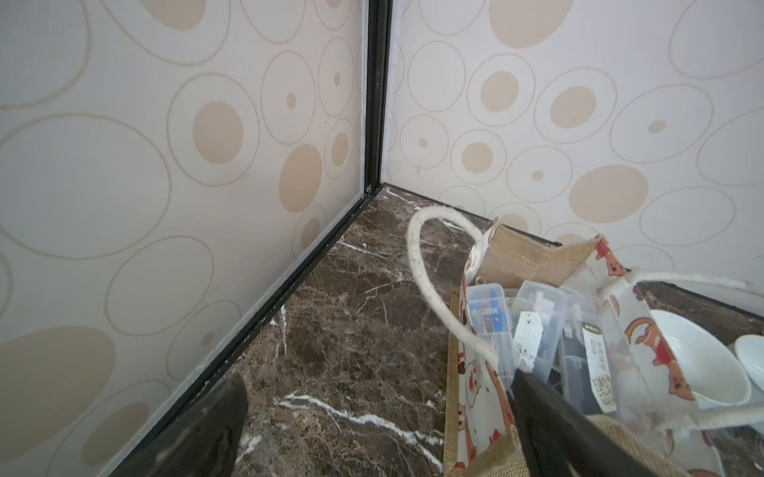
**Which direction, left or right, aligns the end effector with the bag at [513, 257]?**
right

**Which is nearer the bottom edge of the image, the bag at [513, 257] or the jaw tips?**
the jaw tips

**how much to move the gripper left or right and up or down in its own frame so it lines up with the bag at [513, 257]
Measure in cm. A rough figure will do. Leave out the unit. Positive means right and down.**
(16, 7)

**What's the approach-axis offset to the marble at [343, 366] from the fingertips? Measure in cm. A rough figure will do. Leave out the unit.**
16

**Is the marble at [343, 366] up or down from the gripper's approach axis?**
down

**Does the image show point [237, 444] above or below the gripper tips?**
below

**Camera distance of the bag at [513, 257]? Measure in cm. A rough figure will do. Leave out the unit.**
31

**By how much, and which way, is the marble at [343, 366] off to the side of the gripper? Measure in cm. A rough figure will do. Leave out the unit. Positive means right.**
-4

